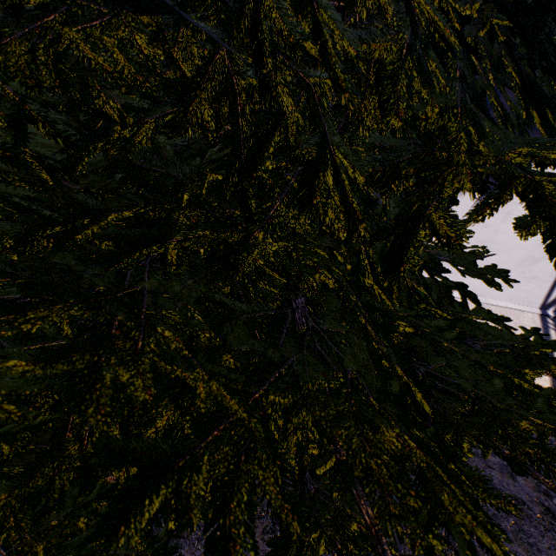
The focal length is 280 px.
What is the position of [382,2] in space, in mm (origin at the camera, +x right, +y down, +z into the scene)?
(390, -1027, 1035)

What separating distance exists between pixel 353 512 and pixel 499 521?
3.11 m

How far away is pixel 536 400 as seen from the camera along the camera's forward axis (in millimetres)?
1822

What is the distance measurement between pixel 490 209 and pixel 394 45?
2.27ft

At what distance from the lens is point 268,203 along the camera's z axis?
1.44 metres

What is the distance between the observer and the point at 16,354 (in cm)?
49

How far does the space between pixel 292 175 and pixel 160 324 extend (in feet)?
3.61

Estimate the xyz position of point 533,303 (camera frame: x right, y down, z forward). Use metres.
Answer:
(7.59, 0.76, 8.25)

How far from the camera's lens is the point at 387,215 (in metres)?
2.15

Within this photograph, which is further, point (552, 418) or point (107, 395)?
point (552, 418)

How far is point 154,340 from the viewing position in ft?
2.35

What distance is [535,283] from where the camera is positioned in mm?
7723

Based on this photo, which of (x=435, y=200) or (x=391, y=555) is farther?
(x=435, y=200)

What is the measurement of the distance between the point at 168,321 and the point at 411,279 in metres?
1.90

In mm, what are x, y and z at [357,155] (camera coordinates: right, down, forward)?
(334, -516, 1168)

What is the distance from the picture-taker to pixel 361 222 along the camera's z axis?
1011 millimetres

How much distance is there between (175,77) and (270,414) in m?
1.78

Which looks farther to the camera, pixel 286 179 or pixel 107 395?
pixel 286 179

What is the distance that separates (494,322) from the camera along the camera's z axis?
2459 millimetres

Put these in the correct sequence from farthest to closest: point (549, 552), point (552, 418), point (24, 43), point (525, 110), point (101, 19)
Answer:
point (549, 552), point (525, 110), point (552, 418), point (101, 19), point (24, 43)

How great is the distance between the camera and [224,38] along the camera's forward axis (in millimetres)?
1071

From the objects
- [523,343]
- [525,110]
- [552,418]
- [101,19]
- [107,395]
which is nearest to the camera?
[107,395]

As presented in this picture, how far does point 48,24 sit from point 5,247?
2.90 ft
